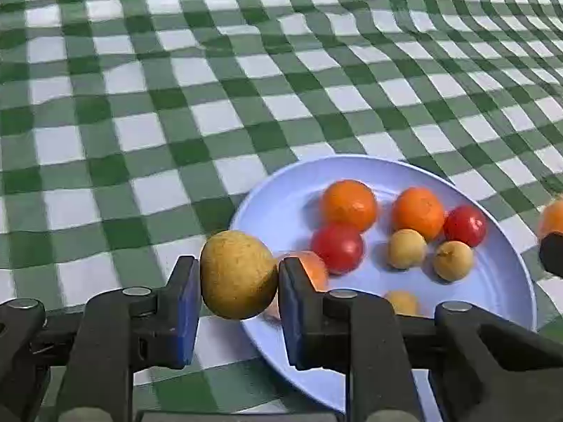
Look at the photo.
With one ping from a sonar on the camera, would it pick up the echo off the small pale yellow round fruit @ (239, 268) after the one off the orange fruit @ (347, 201)?
A) yes
B) no
-> B
If the photo were rotated 90 degrees counterclockwise, would the small red tomato @ (335, 243) appear above or below the small pale yellow round fruit @ (239, 268)?
A) below
B) above
-> B
Would a camera move just long enough to touch the orange fruit @ (347, 201) be too short to touch the small pale yellow round fruit @ (239, 268)?
A) yes
B) no
-> B
Explaining to a person looking back at the camera: is the small red tomato @ (335, 243) on their right or left relative to the small pale yellow round fruit @ (239, 268)?
A) left
B) right
-> A
